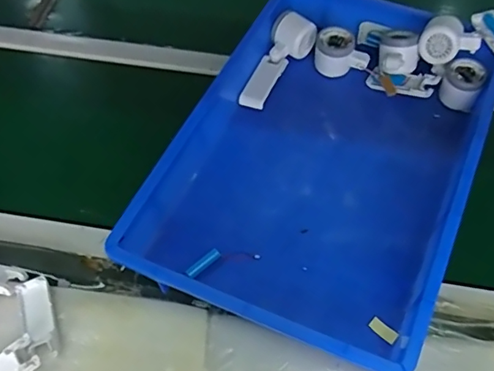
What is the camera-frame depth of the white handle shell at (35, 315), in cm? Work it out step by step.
Edges: (39, 276), (54, 355)
True size parallel to the image plane ~ 9.6 cm
Apparent size = sqrt((54 - 39)**2 + (355 - 276)**2) = 80 px
Focal length ~ 490 px
Distance = focal length * true size / apparent size = 490 * 9.6 / 80 = 58.8 cm
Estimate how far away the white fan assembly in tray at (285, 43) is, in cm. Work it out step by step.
Edges: (301, 15), (256, 109)
True size parallel to the image plane ~ 15.9 cm
Apparent size = sqrt((301 - 256)**2 + (109 - 15)**2) = 104 px
Distance = focal length * true size / apparent size = 490 * 15.9 / 104 = 74.9 cm
